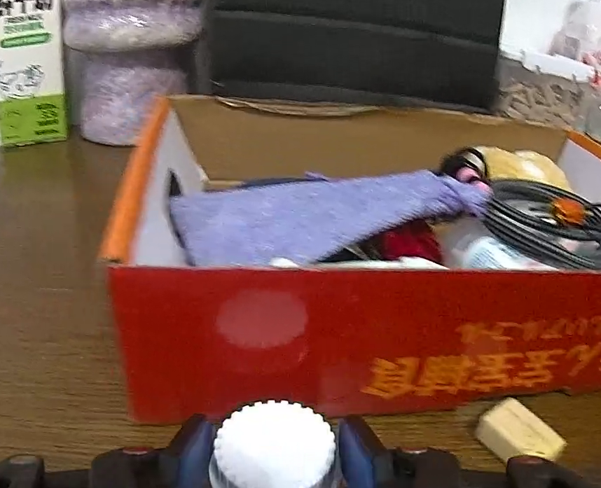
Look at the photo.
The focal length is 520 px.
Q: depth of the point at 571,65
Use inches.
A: I'd say 17.6 inches.
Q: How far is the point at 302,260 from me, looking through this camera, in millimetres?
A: I'd estimate 220 millimetres.
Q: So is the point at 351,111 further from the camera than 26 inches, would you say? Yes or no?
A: No
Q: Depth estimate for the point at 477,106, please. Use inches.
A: Maybe 18.4 inches.
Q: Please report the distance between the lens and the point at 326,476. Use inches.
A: Maybe 5.1 inches.
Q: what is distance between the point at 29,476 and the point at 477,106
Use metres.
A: 0.479 metres or so.
